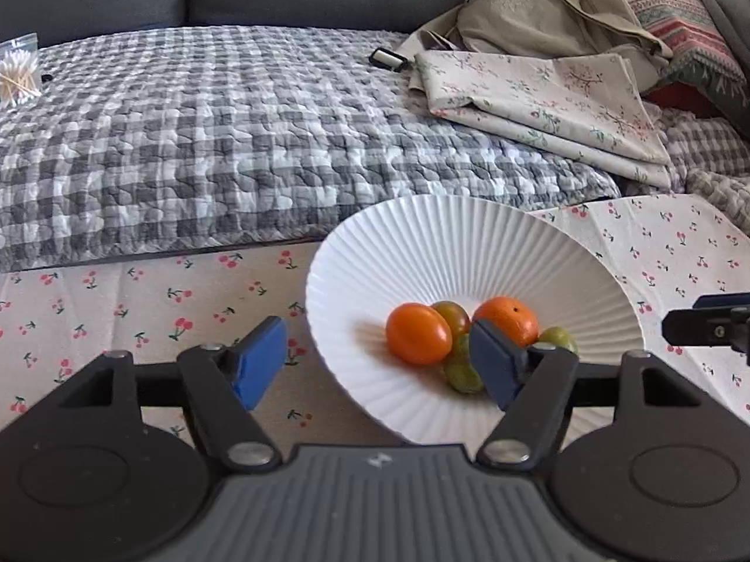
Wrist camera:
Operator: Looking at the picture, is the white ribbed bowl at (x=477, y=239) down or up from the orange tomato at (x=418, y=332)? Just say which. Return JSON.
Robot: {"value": "up"}
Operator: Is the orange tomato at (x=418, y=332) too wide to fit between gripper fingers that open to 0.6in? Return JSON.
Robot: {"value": true}
